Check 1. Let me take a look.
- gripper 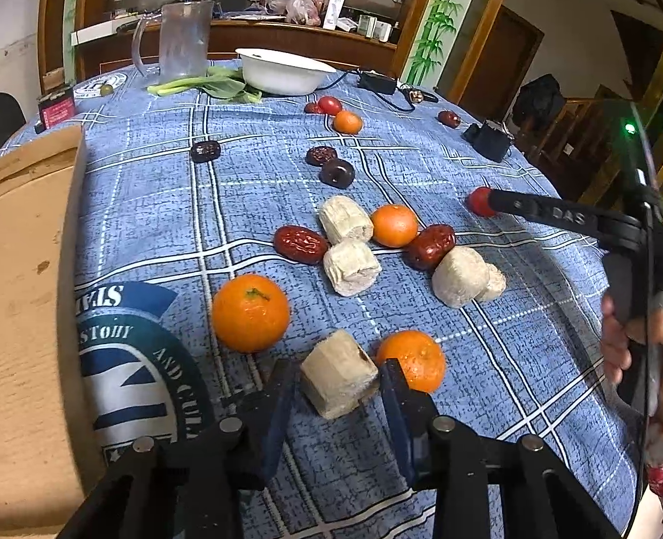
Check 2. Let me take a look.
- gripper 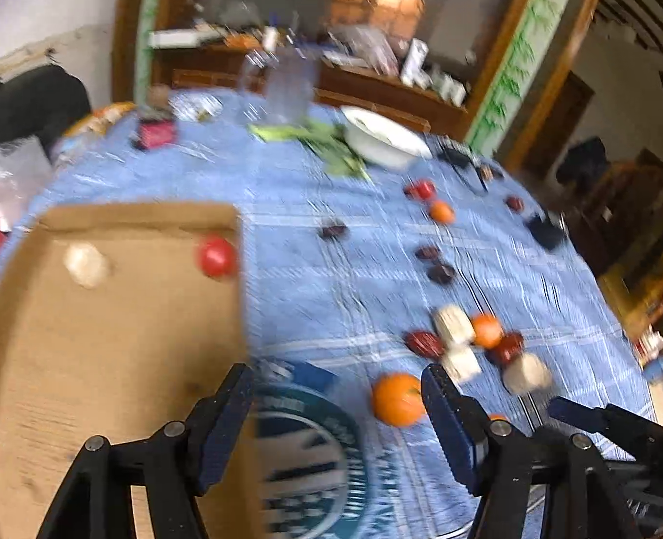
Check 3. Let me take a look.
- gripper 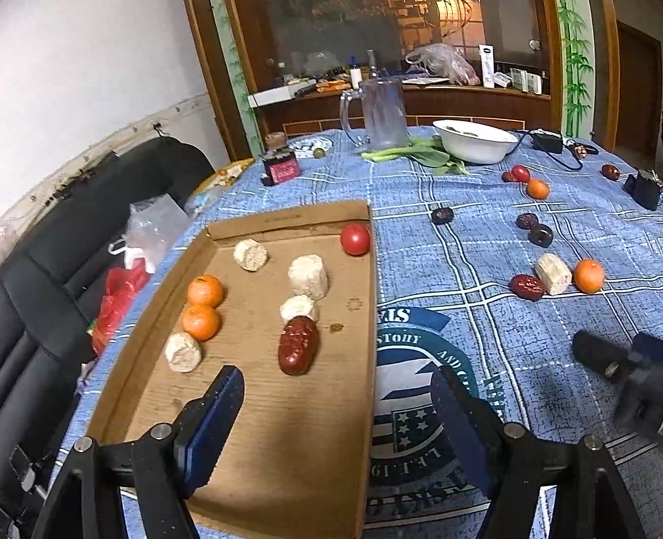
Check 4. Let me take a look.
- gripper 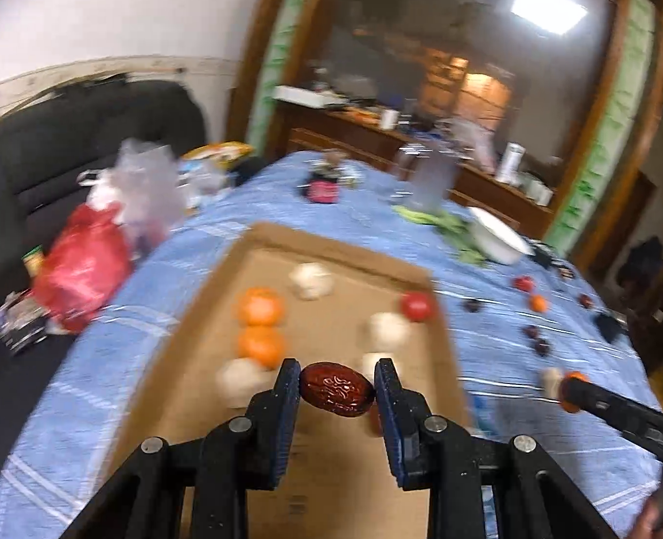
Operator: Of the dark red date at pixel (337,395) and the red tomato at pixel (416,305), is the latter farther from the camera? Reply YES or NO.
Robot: YES
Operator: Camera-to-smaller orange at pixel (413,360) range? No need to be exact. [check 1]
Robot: Estimated at 123 mm.
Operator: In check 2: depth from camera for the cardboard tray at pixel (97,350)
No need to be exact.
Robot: Close to 151 mm.
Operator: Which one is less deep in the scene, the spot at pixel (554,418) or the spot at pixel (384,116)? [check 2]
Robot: The spot at pixel (554,418) is closer.
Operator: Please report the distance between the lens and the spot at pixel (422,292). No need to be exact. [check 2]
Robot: The camera is 275 mm from the spot at pixel (422,292).
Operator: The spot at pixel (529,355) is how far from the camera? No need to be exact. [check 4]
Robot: It's about 309 mm away.
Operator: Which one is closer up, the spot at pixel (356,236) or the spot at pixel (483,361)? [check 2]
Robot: The spot at pixel (483,361) is in front.
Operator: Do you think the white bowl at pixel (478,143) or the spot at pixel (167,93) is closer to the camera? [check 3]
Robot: The nearer one is the white bowl at pixel (478,143).
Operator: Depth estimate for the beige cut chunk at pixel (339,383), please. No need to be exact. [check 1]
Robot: About 107 mm from the camera.
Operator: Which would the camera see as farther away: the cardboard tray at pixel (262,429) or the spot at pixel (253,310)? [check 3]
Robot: The spot at pixel (253,310).
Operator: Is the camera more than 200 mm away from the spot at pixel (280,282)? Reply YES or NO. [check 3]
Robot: YES
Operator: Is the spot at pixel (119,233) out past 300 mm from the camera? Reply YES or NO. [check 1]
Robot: NO
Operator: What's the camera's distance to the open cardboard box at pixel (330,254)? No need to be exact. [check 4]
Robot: About 319 mm from the camera.
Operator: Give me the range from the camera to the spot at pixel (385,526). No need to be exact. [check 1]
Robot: Looks like 88 mm.
